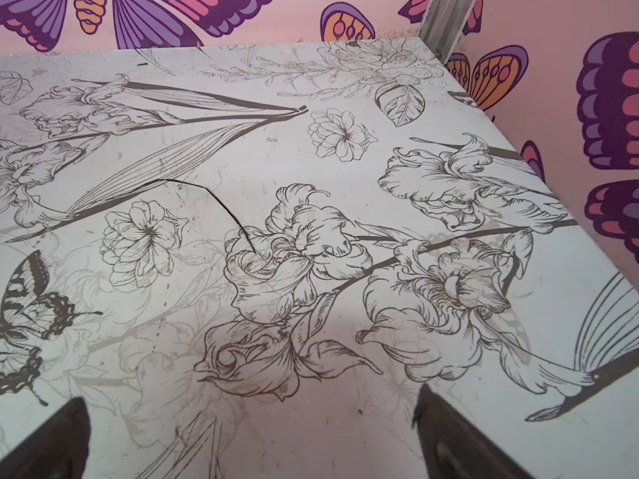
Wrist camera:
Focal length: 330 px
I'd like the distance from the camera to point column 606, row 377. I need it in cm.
Maybe 20.3 cm.
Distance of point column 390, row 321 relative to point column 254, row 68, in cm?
About 26.5 cm apart.
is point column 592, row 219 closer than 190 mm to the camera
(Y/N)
N
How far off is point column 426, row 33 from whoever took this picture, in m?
It's 0.441 m away.
